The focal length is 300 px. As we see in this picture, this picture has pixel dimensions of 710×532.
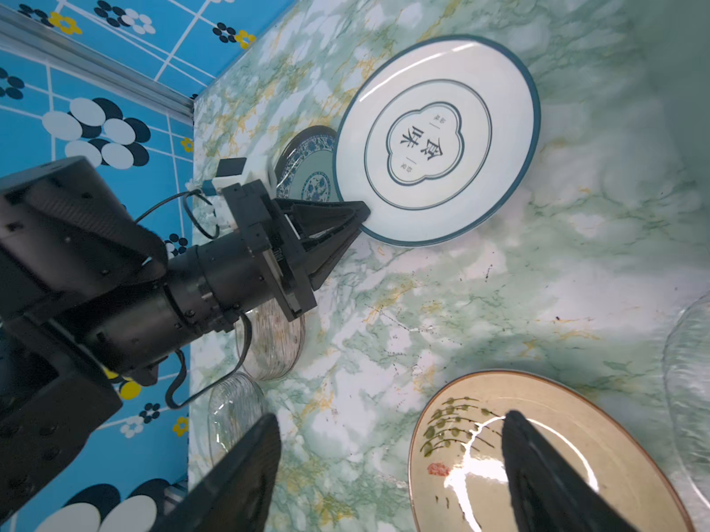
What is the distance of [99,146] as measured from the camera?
1.995 feet

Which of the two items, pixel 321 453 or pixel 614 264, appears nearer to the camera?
pixel 614 264

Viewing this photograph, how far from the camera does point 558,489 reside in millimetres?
60

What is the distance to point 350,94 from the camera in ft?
1.211

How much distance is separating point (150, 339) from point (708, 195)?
1.191 ft

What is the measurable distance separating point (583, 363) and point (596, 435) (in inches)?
1.73

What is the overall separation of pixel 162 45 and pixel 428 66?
0.564m

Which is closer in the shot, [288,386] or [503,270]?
[503,270]

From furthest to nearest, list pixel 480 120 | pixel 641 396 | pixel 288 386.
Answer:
pixel 288 386
pixel 480 120
pixel 641 396

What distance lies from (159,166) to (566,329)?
77.2 centimetres

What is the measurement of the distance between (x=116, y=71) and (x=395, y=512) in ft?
2.699

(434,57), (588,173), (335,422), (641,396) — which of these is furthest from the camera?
(335,422)

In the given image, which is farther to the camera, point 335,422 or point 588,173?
point 335,422

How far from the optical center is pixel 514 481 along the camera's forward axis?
82 millimetres

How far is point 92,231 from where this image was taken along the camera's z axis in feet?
0.567

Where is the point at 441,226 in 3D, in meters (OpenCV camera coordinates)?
(0.072, -0.030, 0.235)

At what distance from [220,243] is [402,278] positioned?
16.6 cm

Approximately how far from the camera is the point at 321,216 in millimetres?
261

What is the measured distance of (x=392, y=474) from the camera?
0.968 feet

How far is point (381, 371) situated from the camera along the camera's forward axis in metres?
0.311

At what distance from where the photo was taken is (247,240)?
19.9cm

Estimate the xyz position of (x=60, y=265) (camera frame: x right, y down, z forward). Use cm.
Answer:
(-14.5, -0.1, 16.8)

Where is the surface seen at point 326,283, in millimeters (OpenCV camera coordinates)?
(-31, 19, 373)
